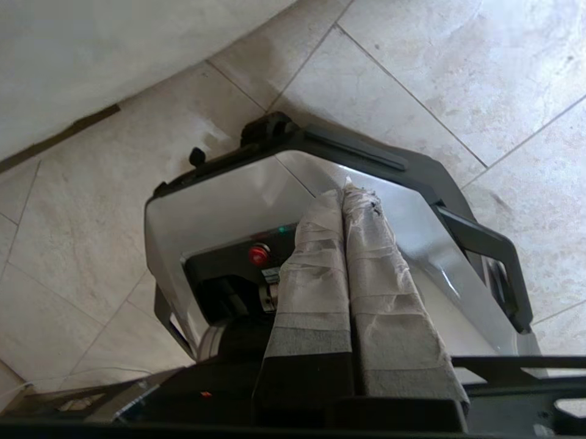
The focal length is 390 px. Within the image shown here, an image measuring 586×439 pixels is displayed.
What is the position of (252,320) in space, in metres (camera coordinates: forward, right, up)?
(0.508, -0.051, -0.130)

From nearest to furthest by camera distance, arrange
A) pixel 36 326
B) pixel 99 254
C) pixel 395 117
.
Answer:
pixel 395 117
pixel 99 254
pixel 36 326

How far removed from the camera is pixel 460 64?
1.814 ft

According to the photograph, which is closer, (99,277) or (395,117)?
(395,117)

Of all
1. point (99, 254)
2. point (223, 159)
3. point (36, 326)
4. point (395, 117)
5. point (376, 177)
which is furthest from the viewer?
point (36, 326)

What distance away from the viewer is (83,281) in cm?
108.5

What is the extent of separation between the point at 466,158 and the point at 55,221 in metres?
0.941

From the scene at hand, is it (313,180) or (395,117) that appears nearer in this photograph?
(313,180)

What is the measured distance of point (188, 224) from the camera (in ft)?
1.761

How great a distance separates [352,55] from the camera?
1.946 ft

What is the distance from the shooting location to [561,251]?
2.143ft

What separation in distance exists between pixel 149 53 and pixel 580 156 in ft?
2.004

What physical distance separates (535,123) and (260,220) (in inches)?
16.86

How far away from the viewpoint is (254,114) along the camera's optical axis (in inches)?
27.35

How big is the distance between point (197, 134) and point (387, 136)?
13.84 inches

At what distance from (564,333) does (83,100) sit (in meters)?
0.874

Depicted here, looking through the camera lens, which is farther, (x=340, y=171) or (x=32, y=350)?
(x=32, y=350)

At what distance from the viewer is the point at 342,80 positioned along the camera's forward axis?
0.617 meters

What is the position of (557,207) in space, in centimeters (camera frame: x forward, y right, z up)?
(61.7, 43.1, 1.9)

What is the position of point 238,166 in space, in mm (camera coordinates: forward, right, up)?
(471, -64, 63)

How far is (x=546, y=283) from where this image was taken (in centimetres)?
69.4

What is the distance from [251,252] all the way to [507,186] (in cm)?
42.8

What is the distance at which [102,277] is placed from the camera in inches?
41.23
